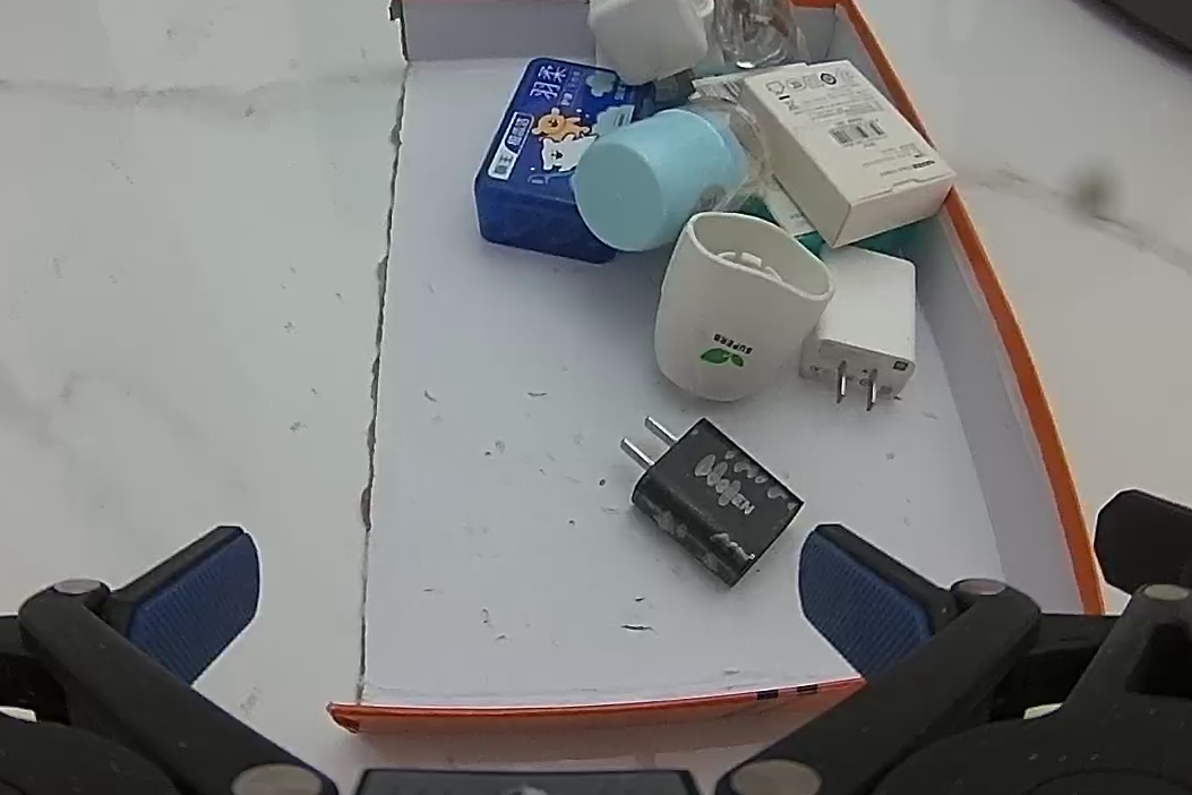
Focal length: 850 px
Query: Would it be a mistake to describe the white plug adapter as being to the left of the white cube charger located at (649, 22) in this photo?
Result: yes
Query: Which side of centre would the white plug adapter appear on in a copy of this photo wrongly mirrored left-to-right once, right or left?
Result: left
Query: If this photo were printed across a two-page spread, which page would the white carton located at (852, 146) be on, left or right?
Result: right
